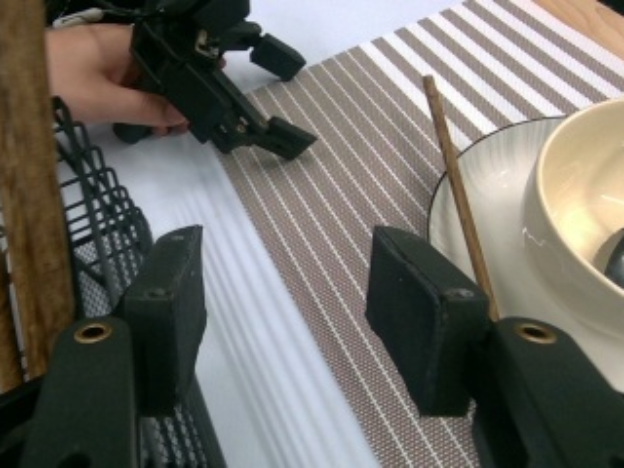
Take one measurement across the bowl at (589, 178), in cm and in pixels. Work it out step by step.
Real size: about 10.6 cm
Edges: (594, 106), (594, 326)
Apparent size = 326 - 106 = 220 px
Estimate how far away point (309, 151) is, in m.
0.311
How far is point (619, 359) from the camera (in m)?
0.208
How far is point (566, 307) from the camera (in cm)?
20.3
